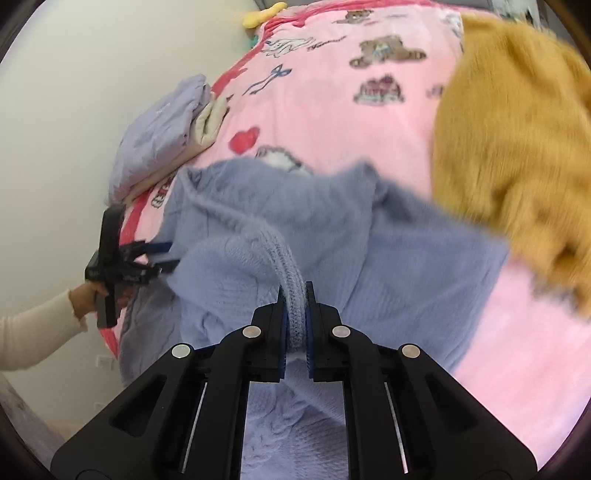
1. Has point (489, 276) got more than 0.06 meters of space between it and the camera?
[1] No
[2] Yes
2
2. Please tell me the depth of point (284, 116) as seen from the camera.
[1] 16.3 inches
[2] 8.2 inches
1
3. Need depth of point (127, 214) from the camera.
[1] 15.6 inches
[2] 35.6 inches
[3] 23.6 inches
3
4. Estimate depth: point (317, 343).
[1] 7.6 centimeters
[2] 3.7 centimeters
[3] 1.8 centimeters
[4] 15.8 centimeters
1
